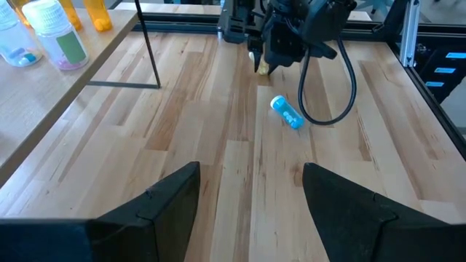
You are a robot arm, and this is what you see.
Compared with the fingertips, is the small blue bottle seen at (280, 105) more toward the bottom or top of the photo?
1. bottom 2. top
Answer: 2
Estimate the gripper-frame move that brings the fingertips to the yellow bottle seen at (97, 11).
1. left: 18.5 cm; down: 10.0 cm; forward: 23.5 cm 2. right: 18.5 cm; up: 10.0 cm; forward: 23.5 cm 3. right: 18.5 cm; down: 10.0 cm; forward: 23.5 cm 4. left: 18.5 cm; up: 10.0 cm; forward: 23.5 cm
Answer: 4
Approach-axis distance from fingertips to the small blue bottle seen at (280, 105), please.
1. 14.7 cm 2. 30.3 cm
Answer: 2
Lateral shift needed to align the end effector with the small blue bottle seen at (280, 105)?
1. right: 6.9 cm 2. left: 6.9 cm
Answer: 1
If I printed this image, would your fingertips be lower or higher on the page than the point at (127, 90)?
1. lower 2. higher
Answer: 1
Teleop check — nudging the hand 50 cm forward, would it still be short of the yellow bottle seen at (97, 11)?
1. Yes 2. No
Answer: 2
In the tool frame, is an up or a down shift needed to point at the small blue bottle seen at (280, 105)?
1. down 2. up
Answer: 1
